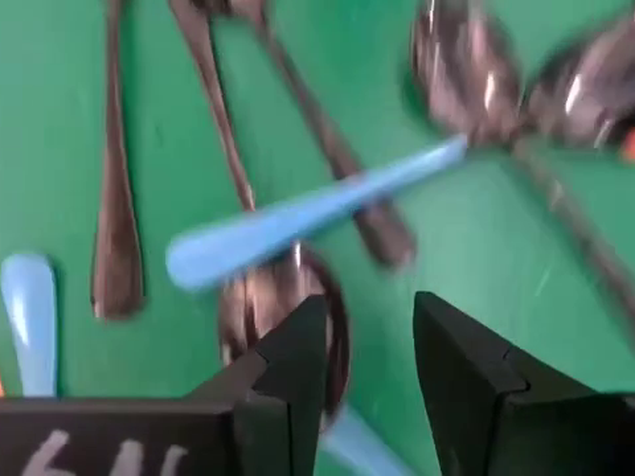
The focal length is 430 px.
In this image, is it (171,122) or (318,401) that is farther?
(171,122)

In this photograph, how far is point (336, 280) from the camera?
0.513ft

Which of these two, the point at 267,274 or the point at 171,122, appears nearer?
the point at 267,274

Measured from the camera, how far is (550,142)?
160 millimetres

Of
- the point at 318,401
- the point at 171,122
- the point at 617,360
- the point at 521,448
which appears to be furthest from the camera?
the point at 171,122

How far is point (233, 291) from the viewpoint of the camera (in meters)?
0.157

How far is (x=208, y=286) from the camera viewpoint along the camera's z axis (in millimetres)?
160

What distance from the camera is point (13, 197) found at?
0.176m

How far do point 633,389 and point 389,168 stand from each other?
112 mm

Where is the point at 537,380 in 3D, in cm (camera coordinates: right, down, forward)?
(3.3, 2.1, 6.3)

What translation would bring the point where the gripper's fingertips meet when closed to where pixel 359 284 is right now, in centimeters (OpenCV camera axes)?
(0.3, -0.2, 4.7)

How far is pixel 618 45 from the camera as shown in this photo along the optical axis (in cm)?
14.8

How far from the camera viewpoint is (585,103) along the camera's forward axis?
0.152 meters

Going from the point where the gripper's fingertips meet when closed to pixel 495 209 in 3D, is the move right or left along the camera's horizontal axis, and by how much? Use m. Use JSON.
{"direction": "right", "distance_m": 0.053}

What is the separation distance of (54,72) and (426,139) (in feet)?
0.531

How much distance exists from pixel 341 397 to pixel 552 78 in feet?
0.452

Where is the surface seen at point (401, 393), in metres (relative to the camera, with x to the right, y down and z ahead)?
(0.029, 0.053, 0.146)

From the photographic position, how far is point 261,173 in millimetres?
168

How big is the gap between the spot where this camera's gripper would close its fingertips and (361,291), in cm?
4.6

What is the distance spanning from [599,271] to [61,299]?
0.653 ft

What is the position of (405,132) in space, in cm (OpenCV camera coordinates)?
(3.4, -4.1, 16.6)

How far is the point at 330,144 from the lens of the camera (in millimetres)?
168

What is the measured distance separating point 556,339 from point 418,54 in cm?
11.1

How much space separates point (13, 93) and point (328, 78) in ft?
0.450

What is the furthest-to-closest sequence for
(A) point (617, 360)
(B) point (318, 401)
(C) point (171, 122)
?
1. (C) point (171, 122)
2. (A) point (617, 360)
3. (B) point (318, 401)

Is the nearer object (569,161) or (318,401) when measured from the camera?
(318,401)

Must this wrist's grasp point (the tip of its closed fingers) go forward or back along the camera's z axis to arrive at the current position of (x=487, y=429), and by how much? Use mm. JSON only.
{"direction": "back", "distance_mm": 44}
